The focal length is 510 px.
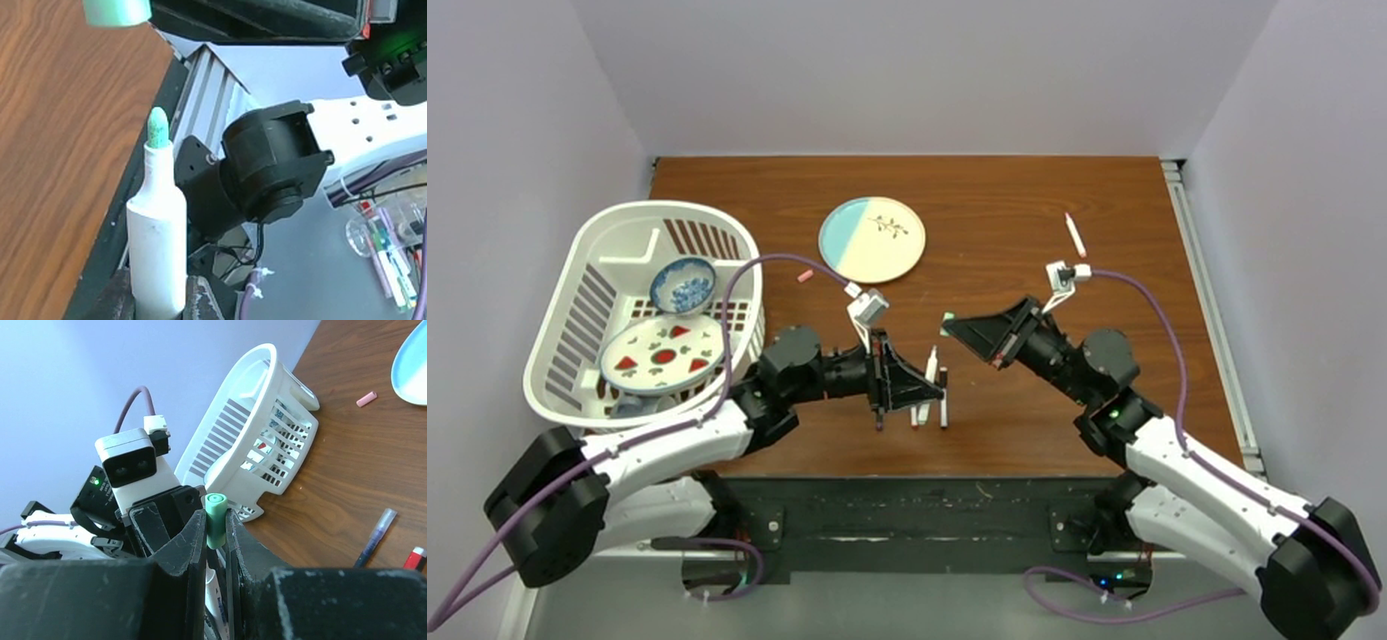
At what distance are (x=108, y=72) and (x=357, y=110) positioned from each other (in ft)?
0.829

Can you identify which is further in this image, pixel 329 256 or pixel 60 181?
pixel 329 256

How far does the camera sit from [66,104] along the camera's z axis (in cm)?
45.6

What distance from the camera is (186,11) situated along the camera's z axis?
0.411 ft

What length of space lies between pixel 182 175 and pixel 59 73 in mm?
153

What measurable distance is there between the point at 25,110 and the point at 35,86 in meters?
0.031

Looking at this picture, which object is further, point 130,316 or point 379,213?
point 379,213

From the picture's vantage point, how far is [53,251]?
1.205 feet

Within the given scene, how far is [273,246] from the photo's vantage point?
1.973 feet

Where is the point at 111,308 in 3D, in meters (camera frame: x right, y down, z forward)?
(-0.023, 0.034, 0.112)

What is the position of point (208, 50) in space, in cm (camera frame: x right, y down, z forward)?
(-0.8, -15.3, 73.0)

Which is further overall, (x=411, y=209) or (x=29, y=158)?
(x=411, y=209)

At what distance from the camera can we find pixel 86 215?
41.1 centimetres

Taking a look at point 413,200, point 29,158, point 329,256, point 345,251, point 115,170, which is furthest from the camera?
point 413,200

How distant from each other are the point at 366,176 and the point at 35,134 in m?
0.527

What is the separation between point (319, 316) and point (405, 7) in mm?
431

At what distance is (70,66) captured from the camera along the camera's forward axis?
48.9 cm

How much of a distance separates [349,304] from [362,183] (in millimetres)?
194

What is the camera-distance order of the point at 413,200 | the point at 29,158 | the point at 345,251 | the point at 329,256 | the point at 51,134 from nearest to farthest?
1. the point at 29,158
2. the point at 51,134
3. the point at 329,256
4. the point at 345,251
5. the point at 413,200

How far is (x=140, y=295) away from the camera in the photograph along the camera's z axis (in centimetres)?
11.4

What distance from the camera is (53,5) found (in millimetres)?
515

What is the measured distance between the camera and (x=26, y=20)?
1.548 ft

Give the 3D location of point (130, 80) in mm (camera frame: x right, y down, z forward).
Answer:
(-91, -85, 555)
